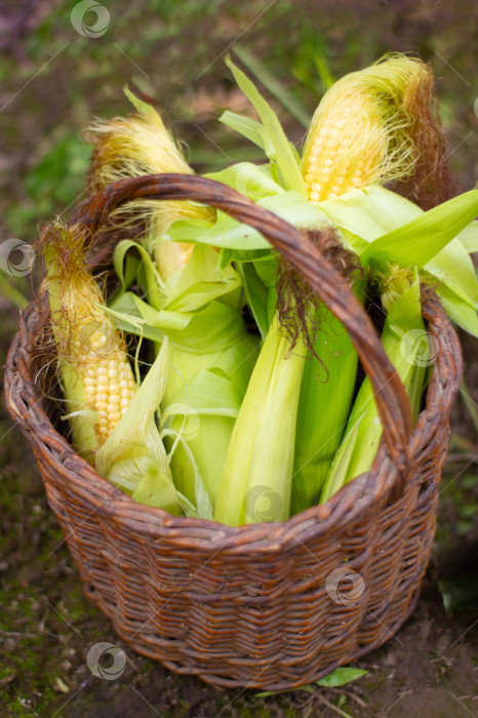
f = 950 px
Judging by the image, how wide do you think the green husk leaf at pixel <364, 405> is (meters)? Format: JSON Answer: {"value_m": 0.037}
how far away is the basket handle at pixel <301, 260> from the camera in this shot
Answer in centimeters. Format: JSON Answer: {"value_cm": 48.0}
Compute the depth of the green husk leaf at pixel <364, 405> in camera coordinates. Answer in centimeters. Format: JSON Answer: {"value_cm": 59.9}
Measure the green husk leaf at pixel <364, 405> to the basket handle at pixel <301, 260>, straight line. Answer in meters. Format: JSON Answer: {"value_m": 0.151}
